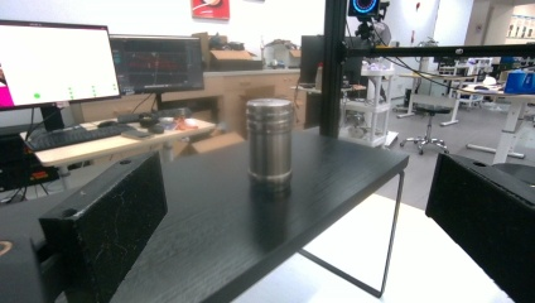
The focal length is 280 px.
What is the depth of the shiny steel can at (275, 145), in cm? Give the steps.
Actual size ≈ 3.5 cm
Edge pixels: (250, 145), (290, 145)
Size in the image = 290 − 250 = 40 px
Depth = focal length × actual size ÷ size in the image = 280 × 3.5 ÷ 40 = 24.5 cm
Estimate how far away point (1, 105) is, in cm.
115.7
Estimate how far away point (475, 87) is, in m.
2.565
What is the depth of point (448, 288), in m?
0.414
